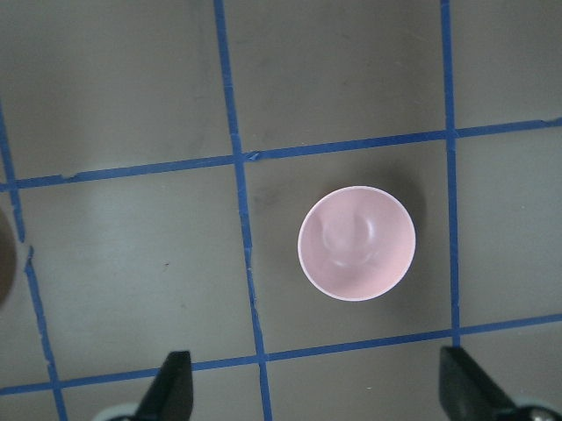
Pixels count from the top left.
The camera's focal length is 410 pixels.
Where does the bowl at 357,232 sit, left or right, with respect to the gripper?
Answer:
Right
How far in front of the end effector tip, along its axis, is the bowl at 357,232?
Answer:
Roughly 0.299 metres
